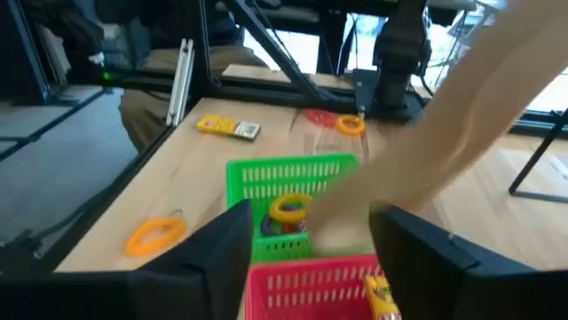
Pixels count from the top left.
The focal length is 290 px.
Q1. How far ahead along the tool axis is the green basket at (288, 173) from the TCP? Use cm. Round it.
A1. Approximately 22cm.

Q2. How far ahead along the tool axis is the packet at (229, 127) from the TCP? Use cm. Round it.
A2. Approximately 35cm.

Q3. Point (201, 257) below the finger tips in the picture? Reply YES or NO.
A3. YES.

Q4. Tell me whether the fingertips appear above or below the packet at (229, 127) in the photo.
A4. In the photo, the fingertips are below the packet at (229, 127).

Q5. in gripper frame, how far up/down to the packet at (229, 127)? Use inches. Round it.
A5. Go 2in down.

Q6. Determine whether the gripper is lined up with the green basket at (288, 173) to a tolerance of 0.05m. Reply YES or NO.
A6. NO

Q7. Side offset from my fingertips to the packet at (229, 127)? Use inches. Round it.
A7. Best guess: 4in left.

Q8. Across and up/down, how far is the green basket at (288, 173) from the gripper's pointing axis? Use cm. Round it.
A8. You'd move 1cm left and 8cm down.

